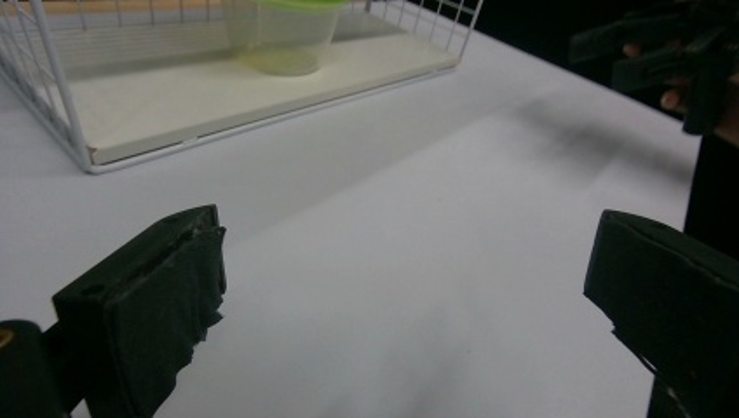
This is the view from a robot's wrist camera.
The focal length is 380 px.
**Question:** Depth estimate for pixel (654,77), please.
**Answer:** about 27.4 cm

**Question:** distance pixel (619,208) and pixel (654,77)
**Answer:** about 9.9 cm

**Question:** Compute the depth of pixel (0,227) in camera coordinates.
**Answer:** about 16.6 cm

